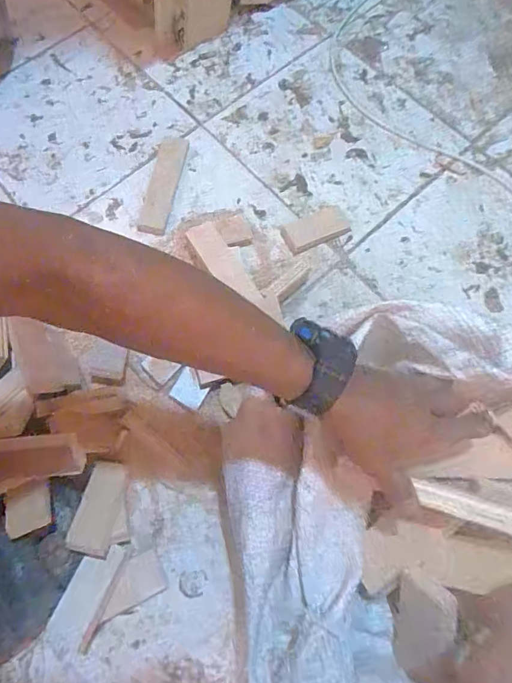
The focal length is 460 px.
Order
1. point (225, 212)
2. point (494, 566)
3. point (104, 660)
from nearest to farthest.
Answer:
1. point (494, 566)
2. point (104, 660)
3. point (225, 212)

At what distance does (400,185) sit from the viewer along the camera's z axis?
2.280ft

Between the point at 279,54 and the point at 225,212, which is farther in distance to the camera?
the point at 279,54

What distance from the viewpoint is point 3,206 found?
0.228 m

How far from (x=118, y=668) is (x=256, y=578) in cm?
20.7

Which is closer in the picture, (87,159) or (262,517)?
(262,517)

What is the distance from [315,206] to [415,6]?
0.459 m

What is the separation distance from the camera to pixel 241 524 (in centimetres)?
46.5

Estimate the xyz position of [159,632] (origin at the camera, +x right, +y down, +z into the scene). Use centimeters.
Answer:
(-11.0, 29.4, 54.2)

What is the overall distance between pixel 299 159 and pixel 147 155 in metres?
0.234

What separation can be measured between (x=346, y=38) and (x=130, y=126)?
1.333ft

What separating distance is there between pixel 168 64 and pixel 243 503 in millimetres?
665

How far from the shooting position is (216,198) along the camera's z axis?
0.650 meters

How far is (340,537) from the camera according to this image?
0.468 meters

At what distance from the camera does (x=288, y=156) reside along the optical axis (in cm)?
67.9

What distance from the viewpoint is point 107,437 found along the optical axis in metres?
0.555

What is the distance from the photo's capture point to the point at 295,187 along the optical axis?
0.671 meters

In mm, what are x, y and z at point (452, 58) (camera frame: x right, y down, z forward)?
(324, -484, 760)

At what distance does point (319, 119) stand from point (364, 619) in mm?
632

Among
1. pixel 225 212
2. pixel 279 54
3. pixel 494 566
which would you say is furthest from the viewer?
pixel 279 54

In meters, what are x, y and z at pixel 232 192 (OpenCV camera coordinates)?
(-0.039, -0.225, 0.653)

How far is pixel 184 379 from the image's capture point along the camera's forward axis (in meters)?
0.575

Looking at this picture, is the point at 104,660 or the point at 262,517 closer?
the point at 262,517
